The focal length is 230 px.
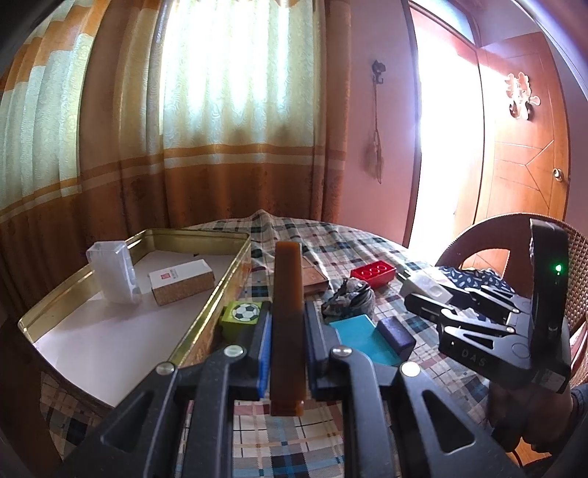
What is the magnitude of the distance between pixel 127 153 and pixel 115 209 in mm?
197

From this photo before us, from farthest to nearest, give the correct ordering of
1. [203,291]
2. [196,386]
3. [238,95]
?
[238,95]
[203,291]
[196,386]

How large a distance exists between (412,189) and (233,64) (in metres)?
0.997

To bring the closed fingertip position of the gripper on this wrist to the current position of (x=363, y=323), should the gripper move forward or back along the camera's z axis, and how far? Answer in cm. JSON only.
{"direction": "forward", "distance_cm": 5.5}

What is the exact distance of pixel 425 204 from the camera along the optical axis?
1170 mm

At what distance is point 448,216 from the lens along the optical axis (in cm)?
140.8

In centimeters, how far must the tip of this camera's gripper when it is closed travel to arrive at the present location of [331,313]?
10.2

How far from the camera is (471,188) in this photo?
125.1 centimetres

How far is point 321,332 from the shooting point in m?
0.092

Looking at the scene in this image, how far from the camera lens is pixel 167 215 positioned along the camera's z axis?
687mm

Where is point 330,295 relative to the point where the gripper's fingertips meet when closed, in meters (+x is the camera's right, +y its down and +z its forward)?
(0.054, 0.020, 0.145)

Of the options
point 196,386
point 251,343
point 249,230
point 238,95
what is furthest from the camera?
point 238,95

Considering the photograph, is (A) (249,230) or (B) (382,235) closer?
(A) (249,230)

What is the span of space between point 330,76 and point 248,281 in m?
0.723

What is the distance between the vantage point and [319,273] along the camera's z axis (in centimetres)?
29.2

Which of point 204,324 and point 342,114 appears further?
point 342,114

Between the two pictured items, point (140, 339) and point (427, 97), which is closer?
point (140, 339)

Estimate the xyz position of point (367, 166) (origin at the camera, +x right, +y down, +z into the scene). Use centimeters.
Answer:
(34.9, -37.0, 88.5)

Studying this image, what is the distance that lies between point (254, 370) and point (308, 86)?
2.622 ft

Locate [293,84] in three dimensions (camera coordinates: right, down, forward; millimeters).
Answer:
(22, -588, 632)

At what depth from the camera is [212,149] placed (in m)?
0.628

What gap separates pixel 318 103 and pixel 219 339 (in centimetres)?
72.9

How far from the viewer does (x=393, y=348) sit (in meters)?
0.153

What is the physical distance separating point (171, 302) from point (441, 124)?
156.0cm

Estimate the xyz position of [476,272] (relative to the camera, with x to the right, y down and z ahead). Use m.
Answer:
(0.502, 0.056, 0.439)

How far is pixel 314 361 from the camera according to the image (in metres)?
0.075

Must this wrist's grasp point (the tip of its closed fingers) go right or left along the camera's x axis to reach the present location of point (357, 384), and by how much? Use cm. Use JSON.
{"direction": "right", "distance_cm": 2.3}
